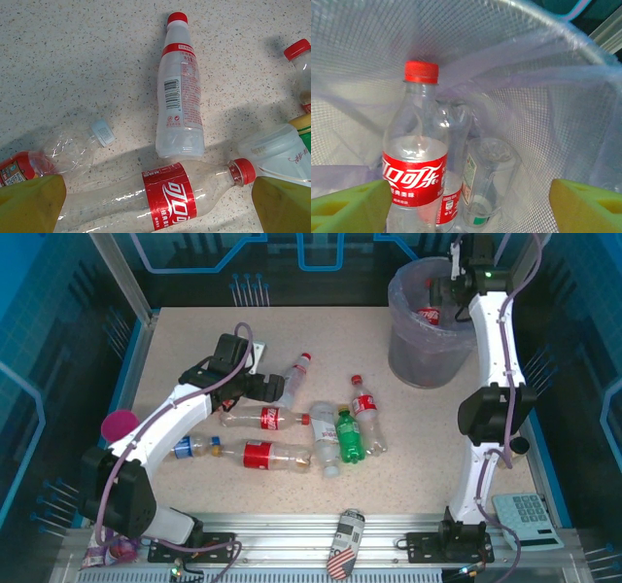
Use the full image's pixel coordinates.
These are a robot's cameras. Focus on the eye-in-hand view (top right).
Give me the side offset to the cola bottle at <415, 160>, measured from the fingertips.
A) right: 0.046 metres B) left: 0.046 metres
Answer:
B) left: 0.046 metres
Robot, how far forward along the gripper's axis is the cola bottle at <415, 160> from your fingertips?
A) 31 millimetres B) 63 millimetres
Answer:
B) 63 millimetres
